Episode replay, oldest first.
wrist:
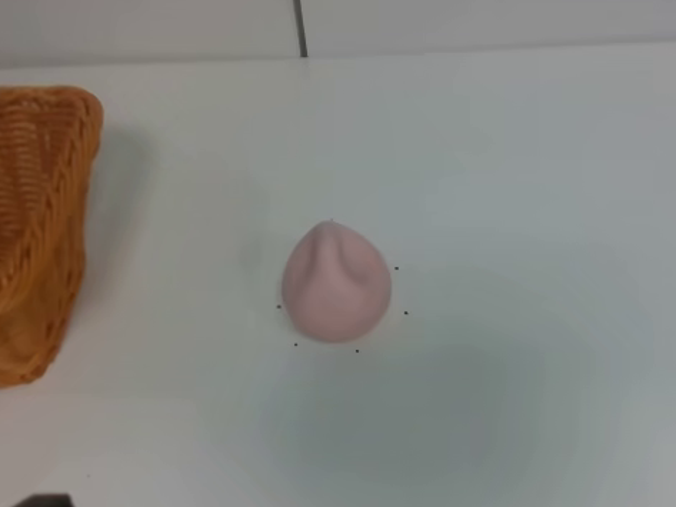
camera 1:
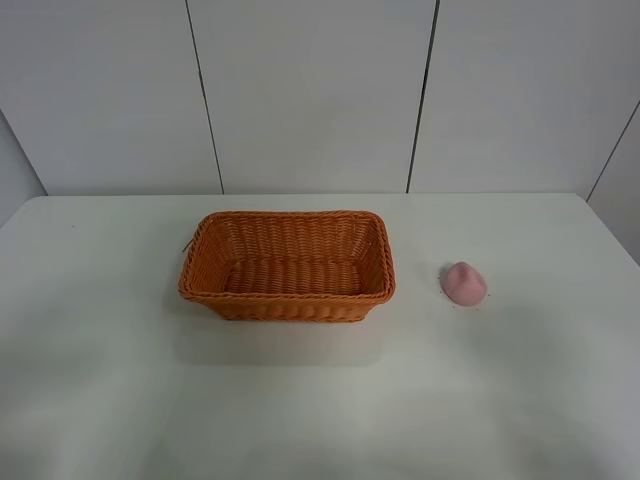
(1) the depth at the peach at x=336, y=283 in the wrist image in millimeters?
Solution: 481 millimetres
